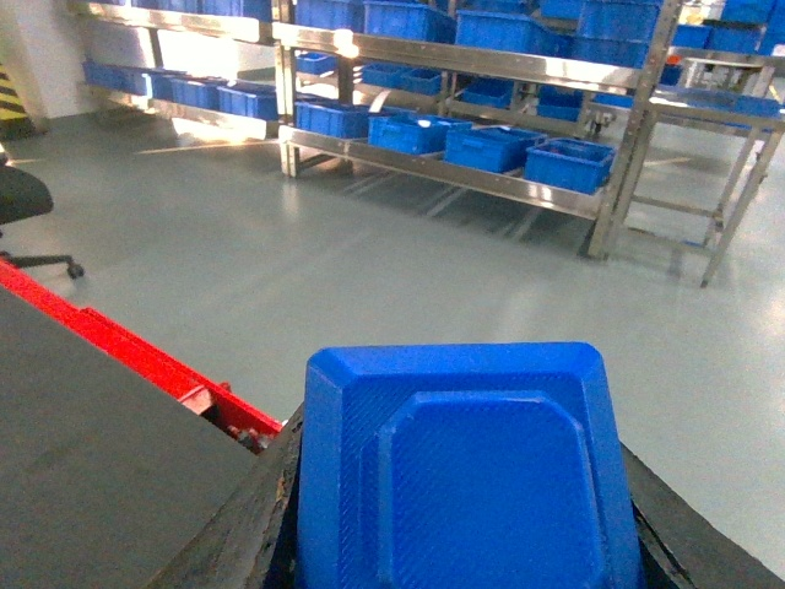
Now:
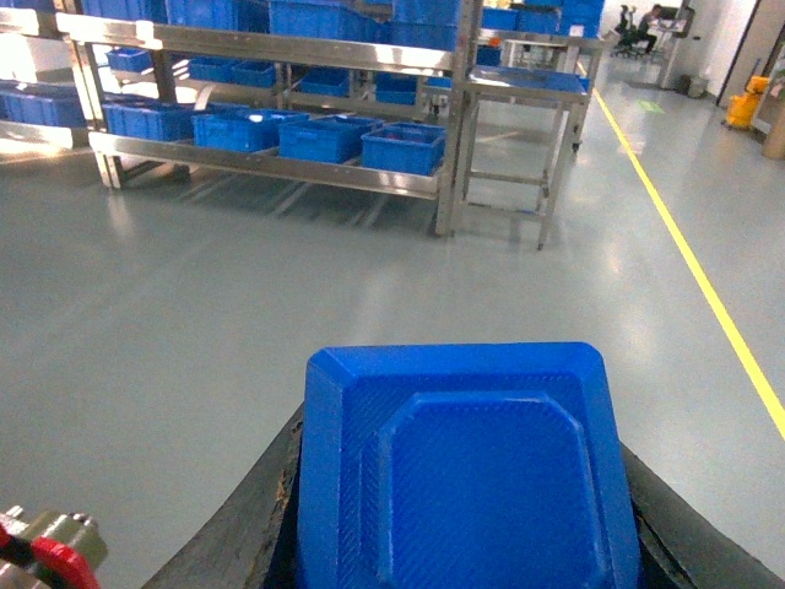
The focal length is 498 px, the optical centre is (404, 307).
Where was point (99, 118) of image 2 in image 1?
[290, 113]
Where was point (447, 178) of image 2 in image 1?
[610, 199]
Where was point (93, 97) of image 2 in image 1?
[288, 95]
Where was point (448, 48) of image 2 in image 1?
[635, 66]
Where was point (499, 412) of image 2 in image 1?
on the gripper
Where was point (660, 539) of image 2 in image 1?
on the gripper
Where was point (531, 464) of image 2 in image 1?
on the gripper
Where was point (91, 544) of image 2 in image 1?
hidden
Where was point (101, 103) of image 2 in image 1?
[293, 101]
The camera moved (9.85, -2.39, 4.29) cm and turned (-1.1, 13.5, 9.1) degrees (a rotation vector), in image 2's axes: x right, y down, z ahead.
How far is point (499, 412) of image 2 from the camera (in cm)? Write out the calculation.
Match in image 1: it moves with the camera, so can't triangulate
Depth ≈ 6.8 cm
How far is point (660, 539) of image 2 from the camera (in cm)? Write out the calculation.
Match in image 1: it moves with the camera, so can't triangulate
Depth ≈ 6.6 cm
